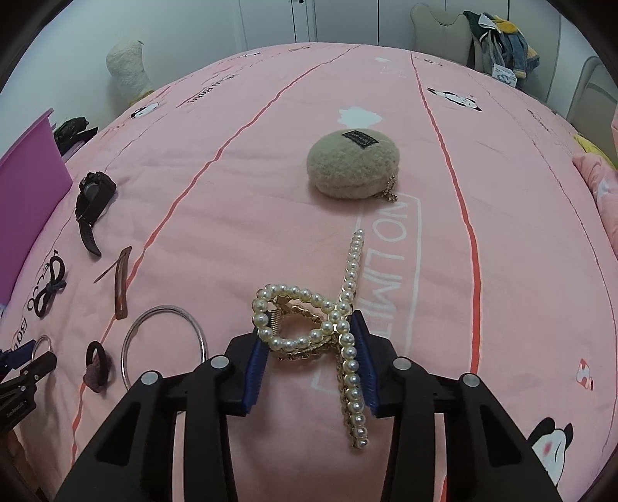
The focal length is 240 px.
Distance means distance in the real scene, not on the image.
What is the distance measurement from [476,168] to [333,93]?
0.257m

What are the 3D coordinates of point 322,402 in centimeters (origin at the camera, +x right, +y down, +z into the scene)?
(0.6, 6.8, 10.3)

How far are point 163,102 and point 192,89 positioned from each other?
0.084m

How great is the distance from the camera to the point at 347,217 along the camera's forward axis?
0.541ft

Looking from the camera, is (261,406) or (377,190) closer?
(261,406)

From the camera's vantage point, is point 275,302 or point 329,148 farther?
point 329,148

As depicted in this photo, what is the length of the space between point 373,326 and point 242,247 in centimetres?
9.8

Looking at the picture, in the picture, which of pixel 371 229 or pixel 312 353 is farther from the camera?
pixel 371 229

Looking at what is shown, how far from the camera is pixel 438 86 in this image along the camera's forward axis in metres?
0.376

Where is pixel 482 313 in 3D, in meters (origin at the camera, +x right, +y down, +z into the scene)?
(0.109, 0.031, 0.120)

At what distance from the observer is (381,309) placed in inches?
5.01

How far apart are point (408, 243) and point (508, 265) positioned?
8.9 cm

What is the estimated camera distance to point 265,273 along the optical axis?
0.475ft

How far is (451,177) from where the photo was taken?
0.625 ft

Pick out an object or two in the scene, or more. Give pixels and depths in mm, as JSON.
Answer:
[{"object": "beige fluffy pouch", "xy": [352, 169], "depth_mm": 147}]

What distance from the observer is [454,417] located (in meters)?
0.057

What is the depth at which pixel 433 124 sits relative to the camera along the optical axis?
256 mm

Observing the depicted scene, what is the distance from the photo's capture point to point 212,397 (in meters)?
0.060
